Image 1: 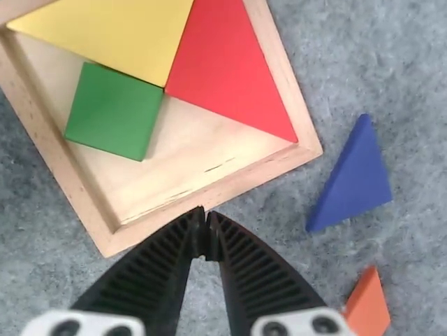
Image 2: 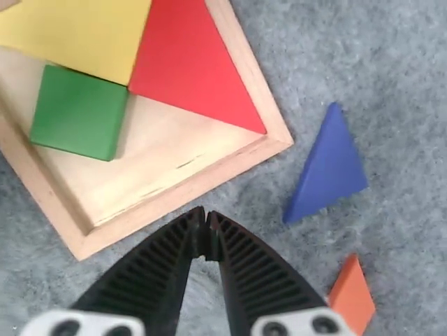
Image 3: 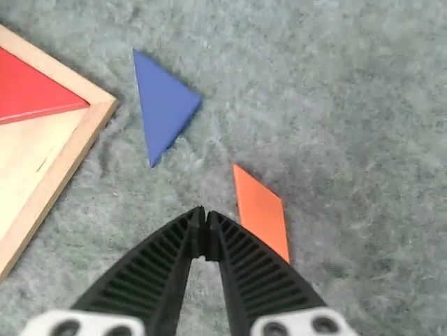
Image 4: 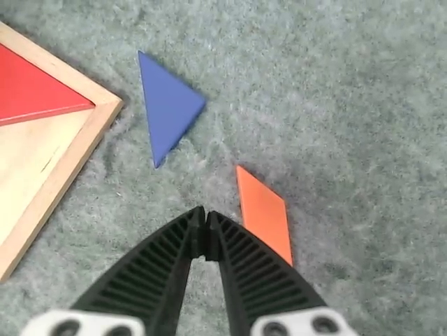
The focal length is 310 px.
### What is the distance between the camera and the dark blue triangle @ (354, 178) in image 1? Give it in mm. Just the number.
165

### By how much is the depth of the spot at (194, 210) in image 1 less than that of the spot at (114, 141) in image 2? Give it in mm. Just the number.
21

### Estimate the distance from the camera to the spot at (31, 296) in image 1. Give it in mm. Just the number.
163

